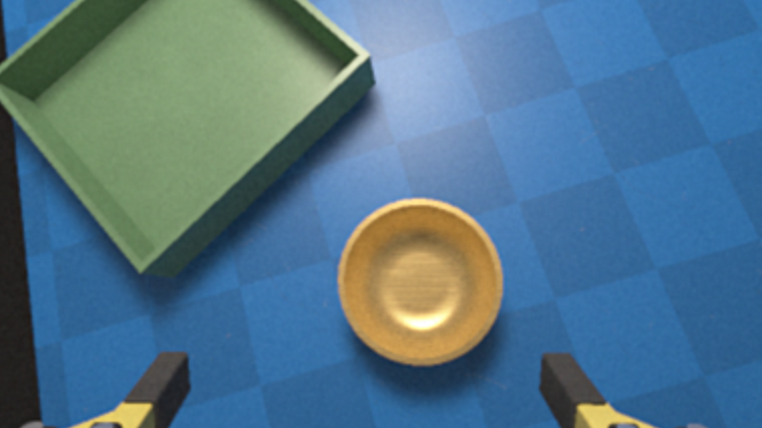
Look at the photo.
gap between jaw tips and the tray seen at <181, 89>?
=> 23.7 cm
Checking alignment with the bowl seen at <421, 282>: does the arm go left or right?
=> right
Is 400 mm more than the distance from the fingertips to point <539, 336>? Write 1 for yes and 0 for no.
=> 1
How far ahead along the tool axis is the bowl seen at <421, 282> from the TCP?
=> 12.2 cm
